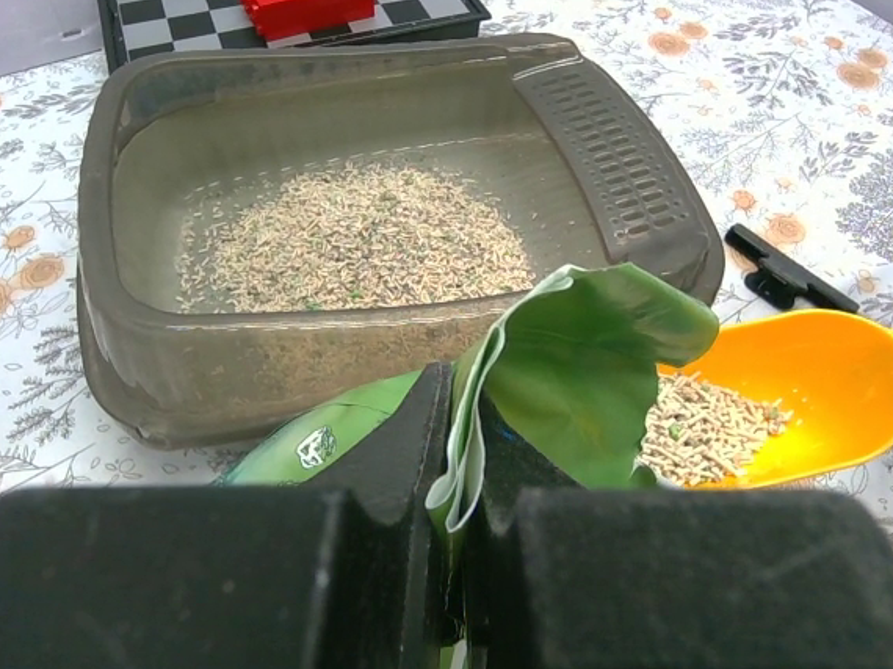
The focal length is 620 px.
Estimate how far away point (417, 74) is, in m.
0.445
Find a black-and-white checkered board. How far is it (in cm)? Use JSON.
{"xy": [180, 11], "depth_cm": 51.9}
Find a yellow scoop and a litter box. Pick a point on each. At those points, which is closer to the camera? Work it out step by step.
Yellow scoop: pixel (853, 376), depth: about 23.3 cm
Litter box: pixel (198, 133), depth: about 42.5 cm
Comparison: 23.3 < 42.5
Answer: yellow scoop
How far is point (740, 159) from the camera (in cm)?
50.7
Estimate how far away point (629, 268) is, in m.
0.133
